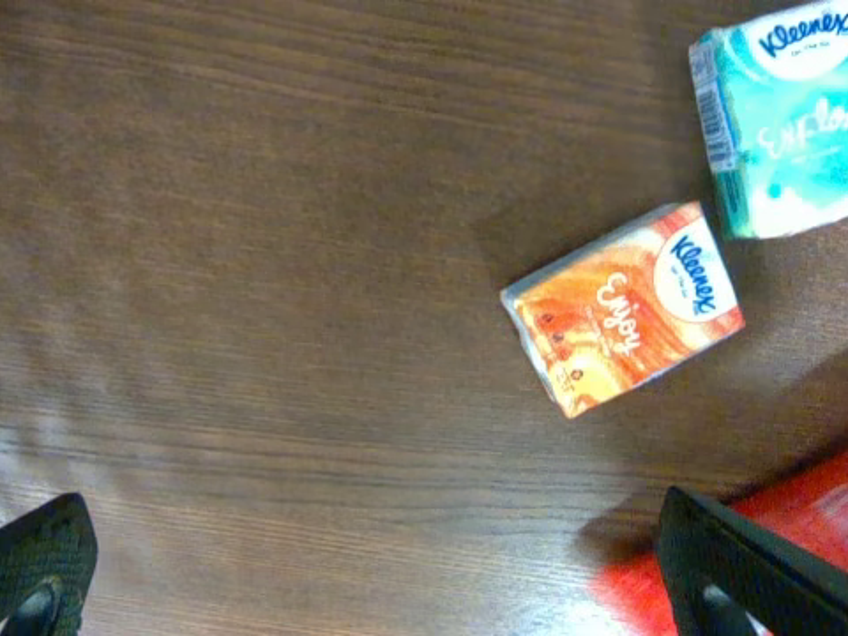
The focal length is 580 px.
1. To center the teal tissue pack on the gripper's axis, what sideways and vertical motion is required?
14.1 centimeters to the right / 6.0 centimeters up
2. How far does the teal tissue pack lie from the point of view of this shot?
19.3 centimeters
